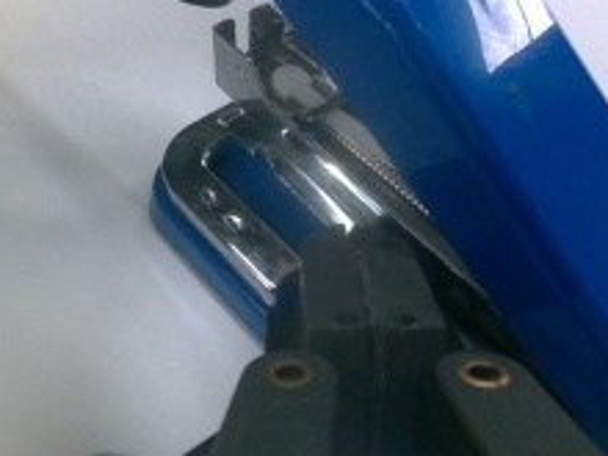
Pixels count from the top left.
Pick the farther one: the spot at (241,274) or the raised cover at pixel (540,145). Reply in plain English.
Measured from the camera, the farther of the spot at (241,274) and the raised cover at pixel (540,145) is the spot at (241,274).
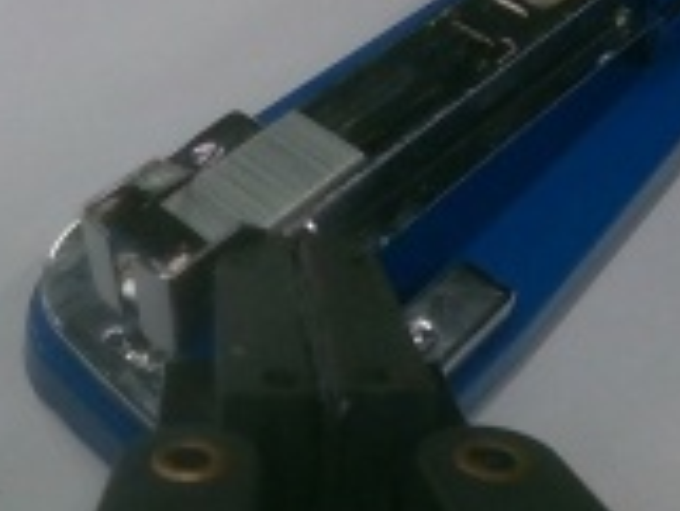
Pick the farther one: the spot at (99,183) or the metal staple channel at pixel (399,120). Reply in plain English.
Measured from the camera, the farther of the spot at (99,183) and the metal staple channel at pixel (399,120) is the spot at (99,183).
